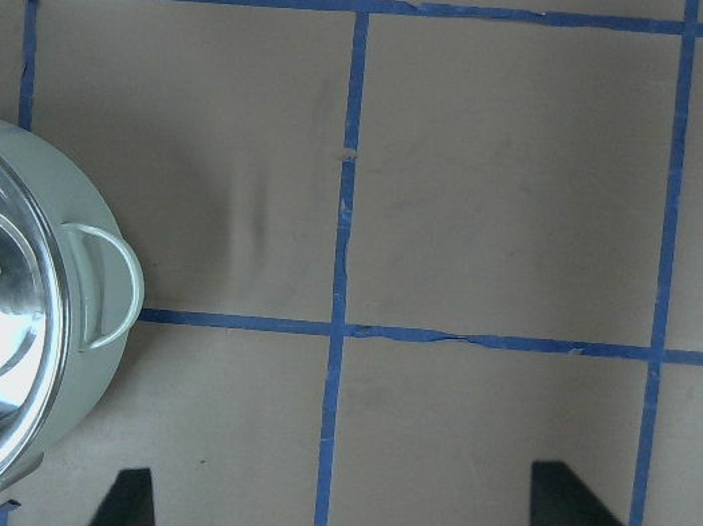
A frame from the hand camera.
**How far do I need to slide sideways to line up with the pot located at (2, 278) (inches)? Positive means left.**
8.4

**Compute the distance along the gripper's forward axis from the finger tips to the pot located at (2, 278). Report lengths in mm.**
271

